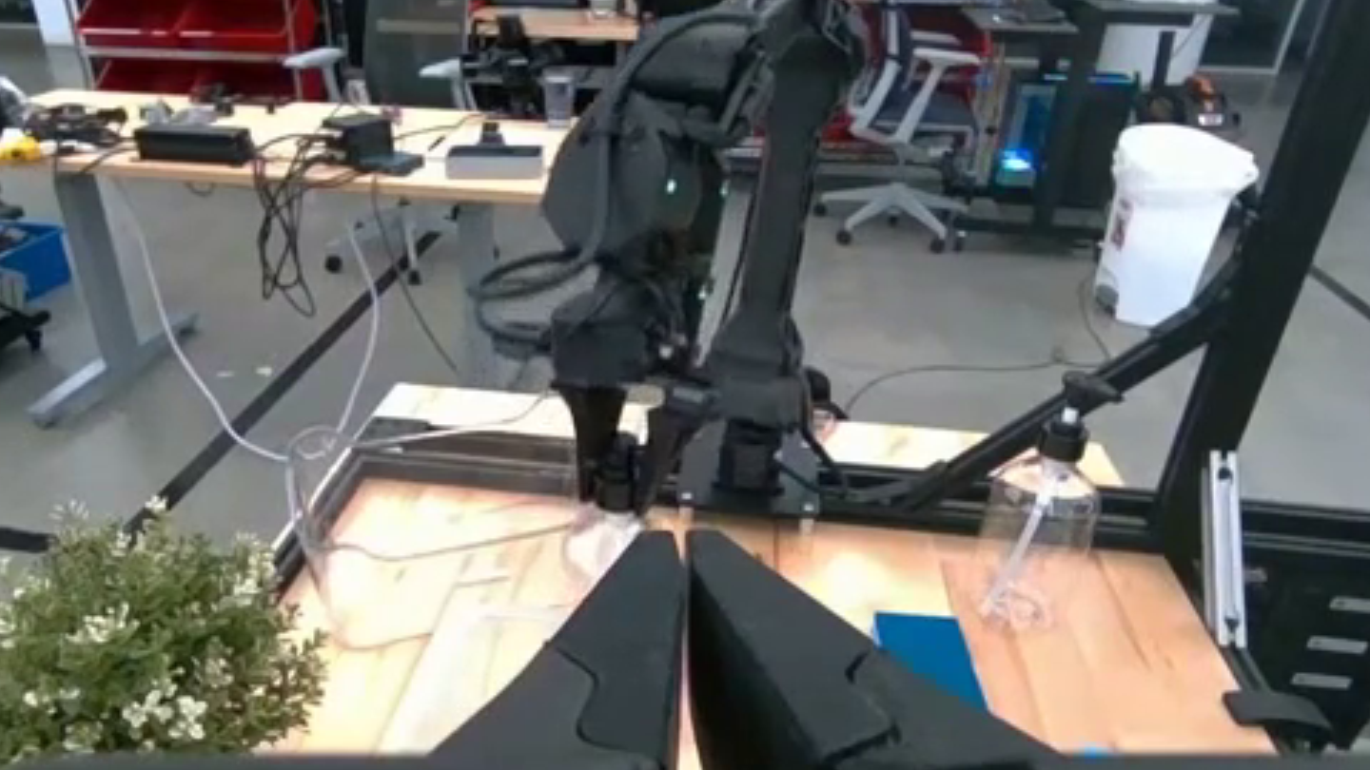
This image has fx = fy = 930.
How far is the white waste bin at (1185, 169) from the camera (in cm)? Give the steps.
Real size ≈ 64.6 cm
Edges: (1112, 310), (1201, 132)
Size in the image = √((1201 − 1112)² + (310 − 132)²) = 199 px
Distance from the camera = focal length × real size ÷ size in the image = 930 × 64.6 ÷ 199 = 301.9 cm
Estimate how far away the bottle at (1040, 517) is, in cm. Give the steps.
Real size ≈ 20.2 cm
Edges: (1017, 629), (1071, 375)
Size in the image = √((1071 − 1017)² + (629 − 375)²) = 260 px
Distance from the camera = focal length × real size ÷ size in the image = 930 × 20.2 ÷ 260 = 72.3 cm
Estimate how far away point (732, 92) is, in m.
0.49
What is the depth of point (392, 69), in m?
3.55
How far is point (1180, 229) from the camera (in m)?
3.00
